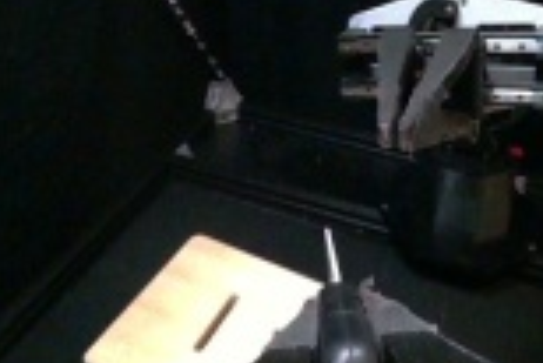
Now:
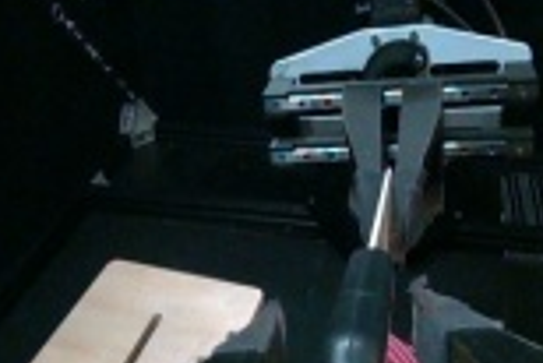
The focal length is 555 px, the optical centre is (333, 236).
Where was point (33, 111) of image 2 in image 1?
[132, 77]
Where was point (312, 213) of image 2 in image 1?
[384, 219]
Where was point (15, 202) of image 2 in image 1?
[109, 161]
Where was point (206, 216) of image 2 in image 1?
[281, 204]
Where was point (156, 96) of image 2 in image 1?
[243, 79]
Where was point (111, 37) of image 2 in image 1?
[207, 16]
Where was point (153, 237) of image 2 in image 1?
[229, 215]
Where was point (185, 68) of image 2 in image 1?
[273, 56]
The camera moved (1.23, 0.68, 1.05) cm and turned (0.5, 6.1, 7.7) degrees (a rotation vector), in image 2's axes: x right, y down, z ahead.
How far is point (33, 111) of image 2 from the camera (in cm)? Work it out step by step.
In image 1: (132, 77)
Lens distortion: small, but non-square pixels can throw off triangulation
Depth by eye ≈ 59.2 cm
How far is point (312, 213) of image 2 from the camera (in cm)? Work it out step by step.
In image 1: (384, 219)
Lens distortion: small
With the camera's turn undone = (384, 219) rotated by (-0.5, -6.1, -7.7) degrees = (323, 221)
Parallax in x = 323 - 312 = 11 px
Pixels from centre = 323 - 333 = -10 px
Depth = (focal length * move right - pixels from centre * move ahead) / parallax = (555 * 1.23 - (-10) * 1.05) / 11 = (682.65 - (-10.5)) / 11 = 693.15 / 11 = 63.0 cm
